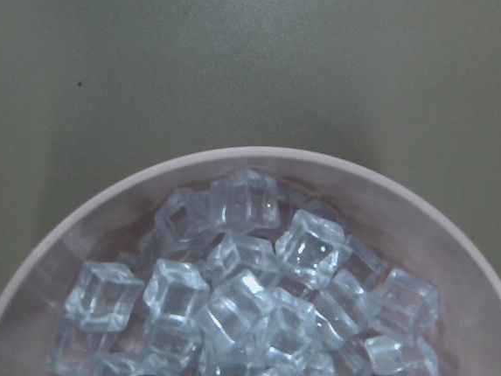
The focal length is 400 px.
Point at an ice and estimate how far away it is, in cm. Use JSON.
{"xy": [100, 302], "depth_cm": 17.6}
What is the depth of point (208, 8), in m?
0.240
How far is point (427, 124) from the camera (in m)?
0.243
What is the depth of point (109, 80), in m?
0.238
